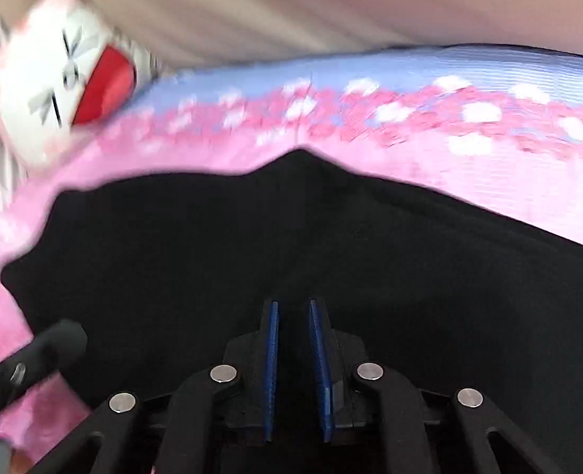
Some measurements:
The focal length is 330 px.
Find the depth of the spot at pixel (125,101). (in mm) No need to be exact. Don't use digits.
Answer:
Five hundred seventy-four millimetres.
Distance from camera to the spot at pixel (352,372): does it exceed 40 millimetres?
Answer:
Yes.
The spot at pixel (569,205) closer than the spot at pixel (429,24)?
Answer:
Yes.
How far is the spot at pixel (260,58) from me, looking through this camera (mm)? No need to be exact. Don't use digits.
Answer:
Four hundred fifty-seven millimetres.
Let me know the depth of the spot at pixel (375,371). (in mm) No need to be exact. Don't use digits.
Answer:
Seventy-eight millimetres.
